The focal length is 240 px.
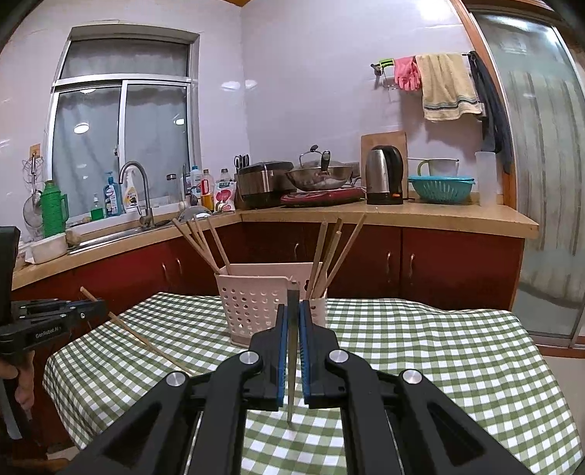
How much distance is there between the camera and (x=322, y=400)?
2.39 inches

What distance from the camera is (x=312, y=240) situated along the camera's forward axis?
2.792 feet

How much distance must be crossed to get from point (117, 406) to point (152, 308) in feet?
1.275

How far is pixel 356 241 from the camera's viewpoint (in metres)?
0.737

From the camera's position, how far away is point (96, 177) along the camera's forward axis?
110.0cm

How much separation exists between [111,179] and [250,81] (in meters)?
1.321

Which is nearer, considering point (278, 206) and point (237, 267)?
point (237, 267)

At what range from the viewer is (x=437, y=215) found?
537 millimetres

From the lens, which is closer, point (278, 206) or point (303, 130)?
point (278, 206)

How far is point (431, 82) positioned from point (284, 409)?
4.224 ft

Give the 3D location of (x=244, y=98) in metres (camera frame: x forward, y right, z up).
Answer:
(1.715, -0.402, 1.172)

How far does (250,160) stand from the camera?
1.829 meters

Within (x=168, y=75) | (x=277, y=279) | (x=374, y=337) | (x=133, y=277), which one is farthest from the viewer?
(x=168, y=75)

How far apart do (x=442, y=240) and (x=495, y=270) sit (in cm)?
18.3

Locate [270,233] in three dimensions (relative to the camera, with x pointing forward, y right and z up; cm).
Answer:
(99.6, -9.3, 1.7)

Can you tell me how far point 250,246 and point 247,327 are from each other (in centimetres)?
73.4

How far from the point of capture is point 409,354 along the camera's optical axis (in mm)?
324

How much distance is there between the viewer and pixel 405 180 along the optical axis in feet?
3.275

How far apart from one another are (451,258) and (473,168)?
640 millimetres

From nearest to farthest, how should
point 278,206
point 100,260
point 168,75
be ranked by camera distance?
point 100,260, point 278,206, point 168,75

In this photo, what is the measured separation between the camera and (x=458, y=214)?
20.68 inches

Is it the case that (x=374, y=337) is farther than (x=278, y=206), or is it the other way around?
(x=278, y=206)

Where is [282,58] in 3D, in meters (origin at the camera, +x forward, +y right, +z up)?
(1.394, -0.072, 1.331)
